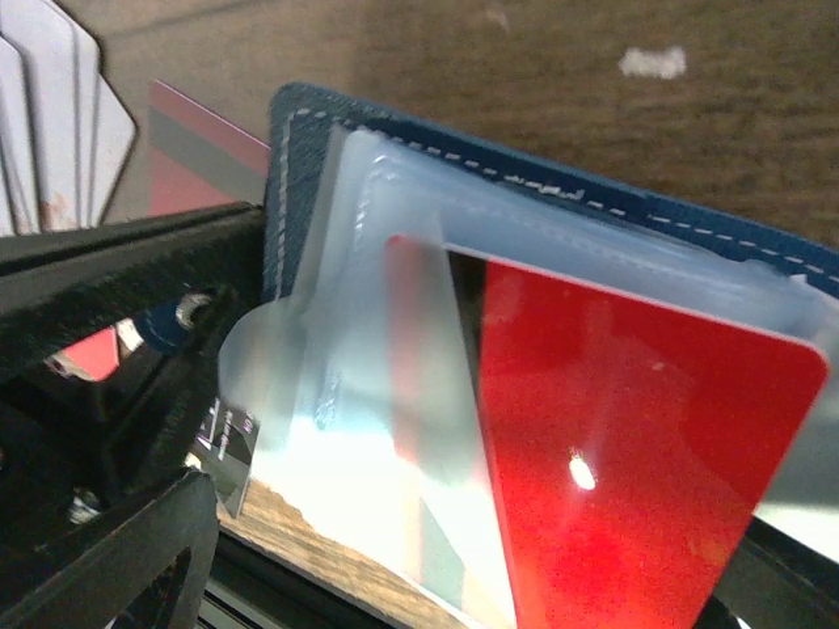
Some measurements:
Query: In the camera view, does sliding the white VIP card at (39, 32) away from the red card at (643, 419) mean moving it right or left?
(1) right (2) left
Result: (2)
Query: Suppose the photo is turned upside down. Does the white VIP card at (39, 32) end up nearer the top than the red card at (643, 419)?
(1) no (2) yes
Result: (1)
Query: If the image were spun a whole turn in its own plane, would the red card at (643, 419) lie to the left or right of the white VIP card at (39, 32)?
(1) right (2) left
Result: (1)
